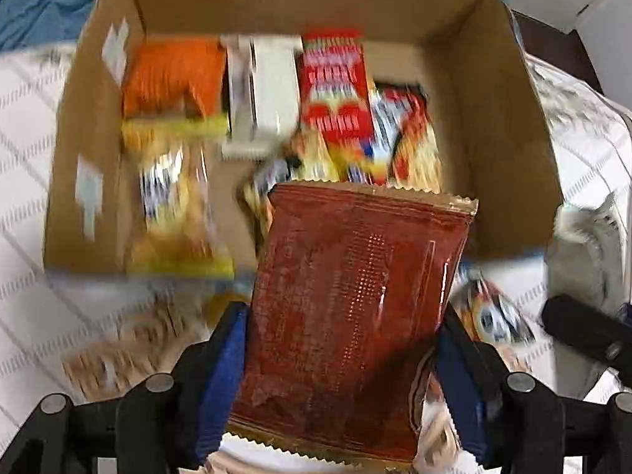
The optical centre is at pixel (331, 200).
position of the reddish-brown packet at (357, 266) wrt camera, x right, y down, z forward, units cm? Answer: [0.6, 1.7, 10.8]
